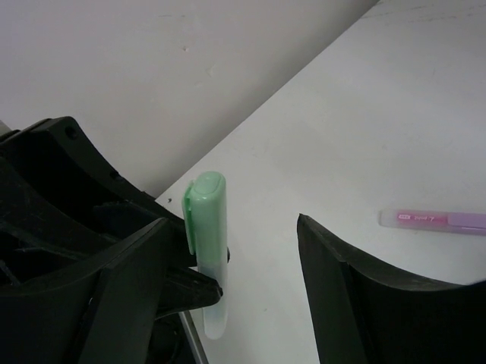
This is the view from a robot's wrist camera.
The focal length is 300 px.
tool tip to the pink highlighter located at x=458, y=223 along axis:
10.1 cm
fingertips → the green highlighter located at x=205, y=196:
2.6 cm
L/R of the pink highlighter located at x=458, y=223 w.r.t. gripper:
right
